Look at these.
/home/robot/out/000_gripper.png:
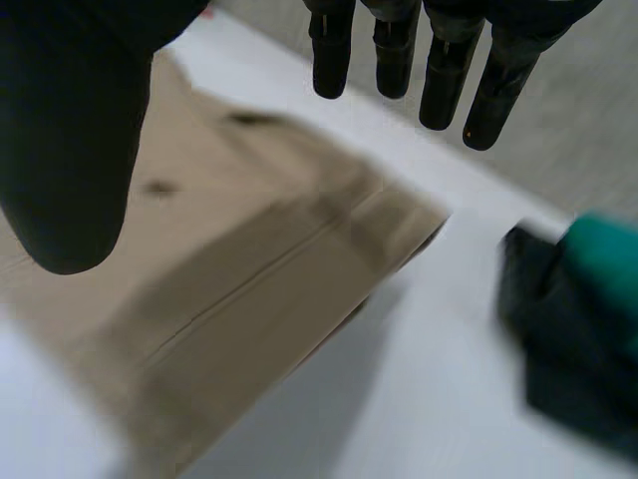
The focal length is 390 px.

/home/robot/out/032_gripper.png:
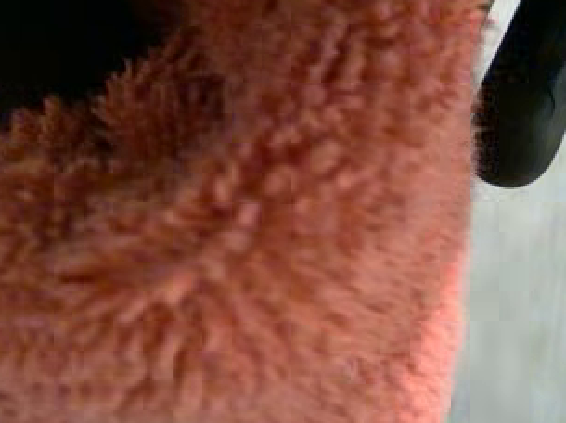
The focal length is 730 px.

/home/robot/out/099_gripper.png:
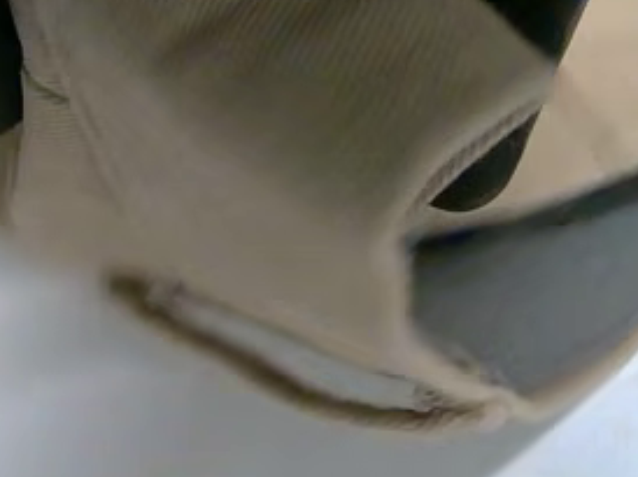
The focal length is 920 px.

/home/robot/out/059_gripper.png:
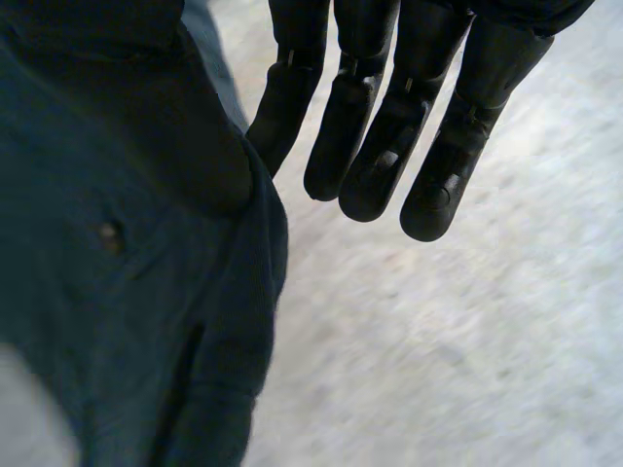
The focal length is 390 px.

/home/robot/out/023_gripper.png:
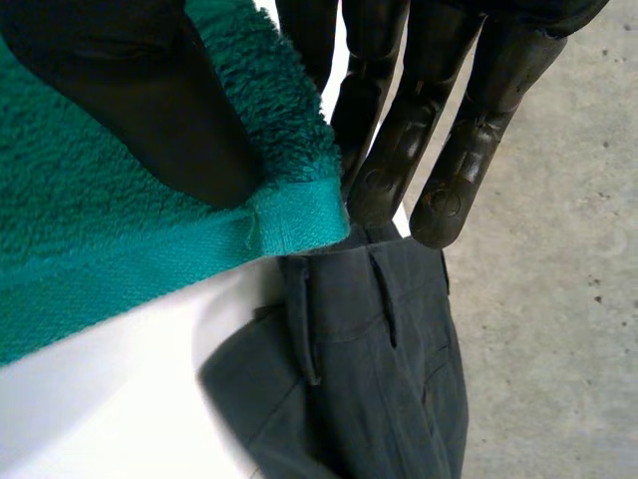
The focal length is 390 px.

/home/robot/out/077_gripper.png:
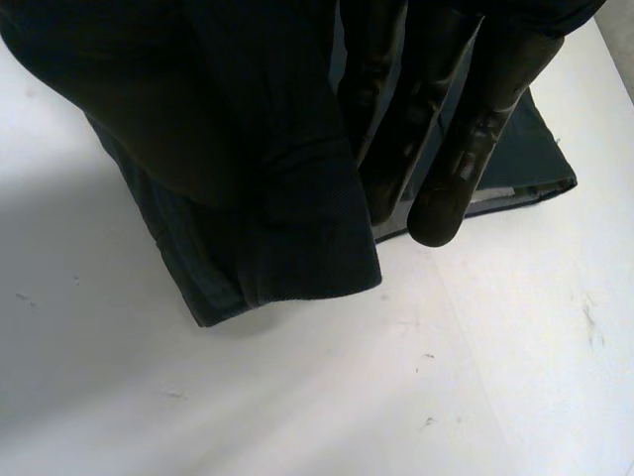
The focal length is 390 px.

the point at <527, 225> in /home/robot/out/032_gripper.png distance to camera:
49.7 cm
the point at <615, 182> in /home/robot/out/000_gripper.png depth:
55.4 cm
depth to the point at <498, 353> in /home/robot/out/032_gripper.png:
47.0 cm
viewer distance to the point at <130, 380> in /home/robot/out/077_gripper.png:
14.4 cm
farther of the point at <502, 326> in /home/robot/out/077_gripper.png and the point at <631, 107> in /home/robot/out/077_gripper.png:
the point at <631, 107> in /home/robot/out/077_gripper.png
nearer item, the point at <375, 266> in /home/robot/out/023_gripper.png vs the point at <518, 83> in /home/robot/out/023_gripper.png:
the point at <518, 83> in /home/robot/out/023_gripper.png
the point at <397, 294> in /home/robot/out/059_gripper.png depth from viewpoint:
58.5 cm
